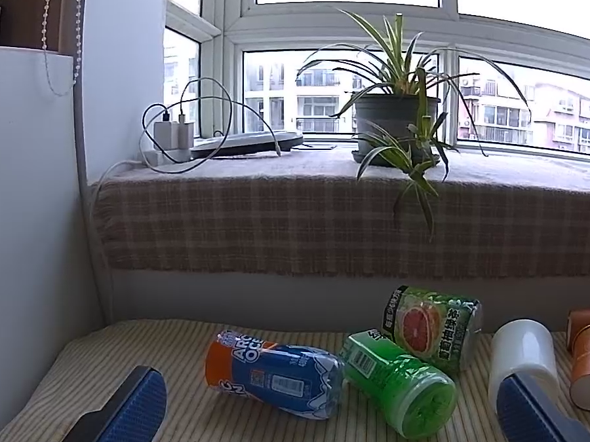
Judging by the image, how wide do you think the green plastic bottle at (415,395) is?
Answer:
2 inches
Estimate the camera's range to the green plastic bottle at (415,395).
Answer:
12 inches
